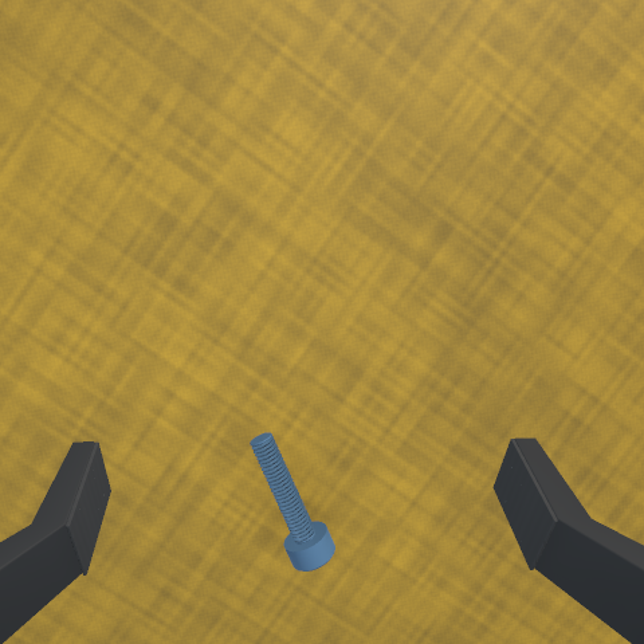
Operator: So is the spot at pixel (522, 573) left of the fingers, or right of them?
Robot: Right
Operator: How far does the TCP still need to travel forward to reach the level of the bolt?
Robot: 0.3 inches
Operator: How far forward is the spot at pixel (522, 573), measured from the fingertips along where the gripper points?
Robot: 0.4 inches
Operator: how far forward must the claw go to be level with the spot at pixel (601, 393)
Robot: 1.6 inches
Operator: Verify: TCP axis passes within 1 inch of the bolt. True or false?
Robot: False
